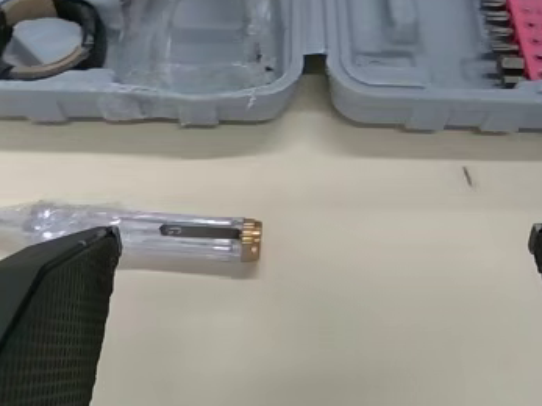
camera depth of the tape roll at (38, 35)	21.5 cm
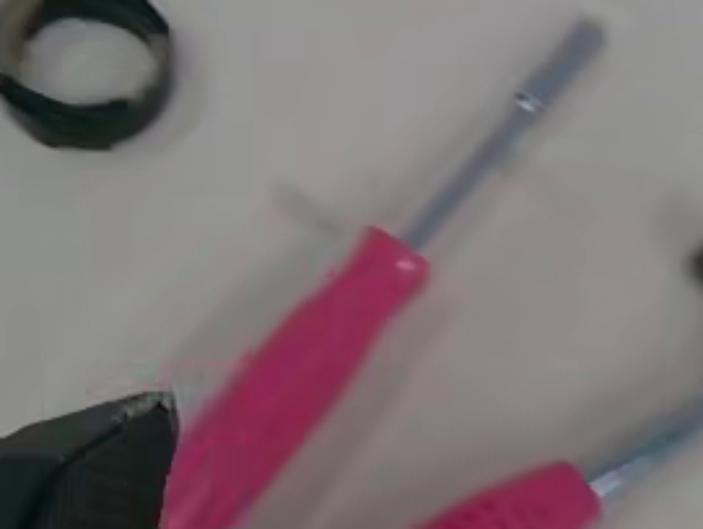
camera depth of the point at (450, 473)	22.6 cm
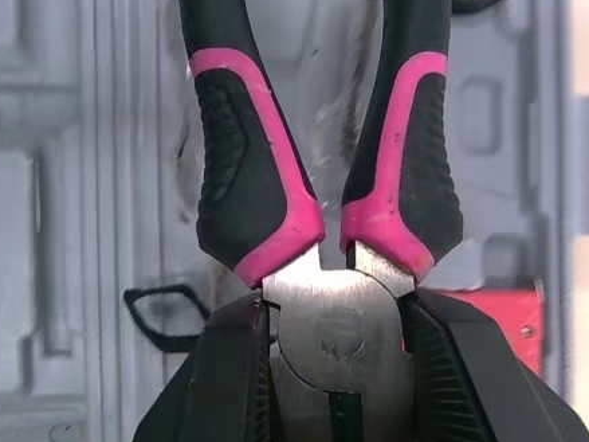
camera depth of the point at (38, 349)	13.6 cm
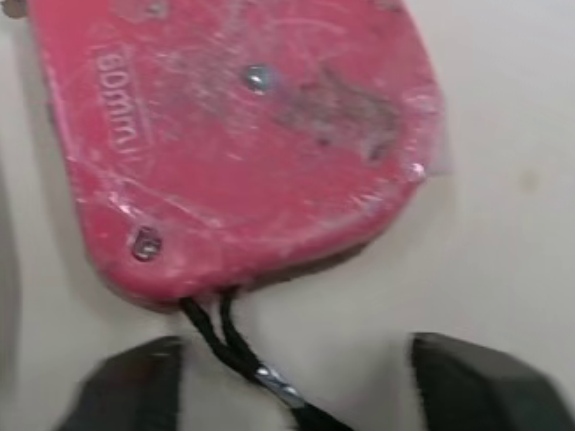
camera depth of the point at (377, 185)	10.8 cm
